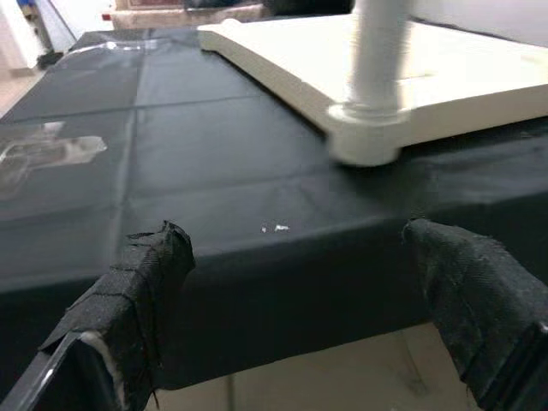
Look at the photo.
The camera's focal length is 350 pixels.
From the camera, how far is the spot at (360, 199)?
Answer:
8.9 inches
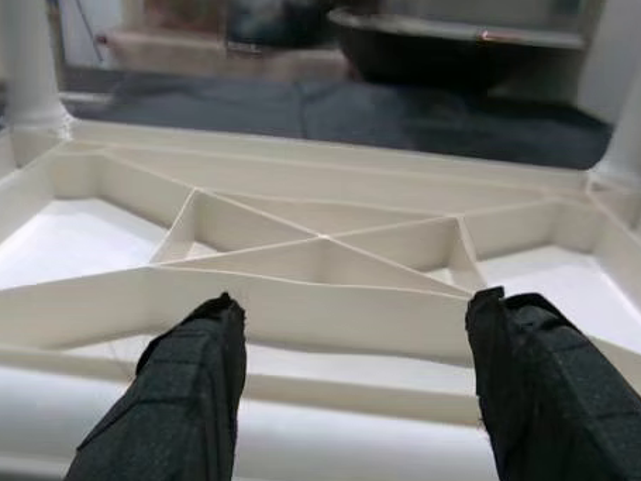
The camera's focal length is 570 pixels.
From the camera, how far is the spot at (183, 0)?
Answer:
43.3 inches
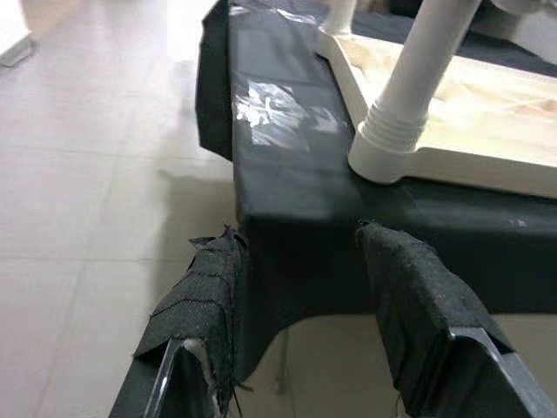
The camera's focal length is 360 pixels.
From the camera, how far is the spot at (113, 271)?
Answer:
37.5 inches
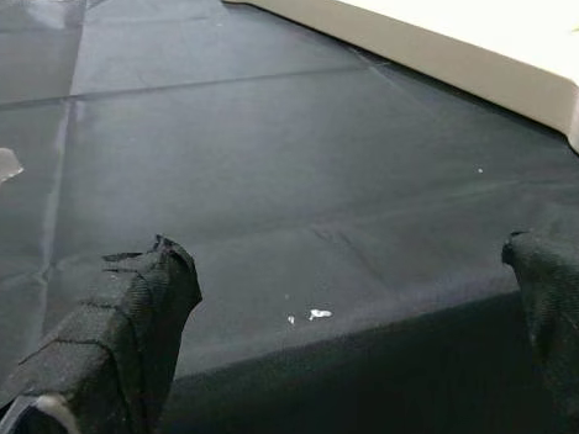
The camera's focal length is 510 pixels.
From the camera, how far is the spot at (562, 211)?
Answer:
8.7 inches
